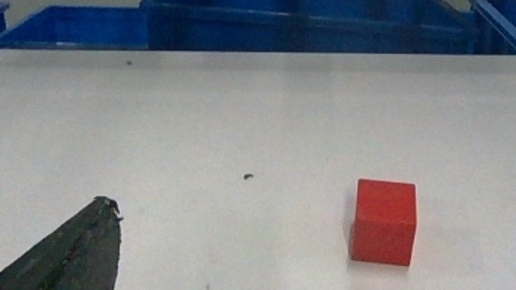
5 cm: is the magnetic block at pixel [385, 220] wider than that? No.
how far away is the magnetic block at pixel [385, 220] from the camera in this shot 13.0 in.
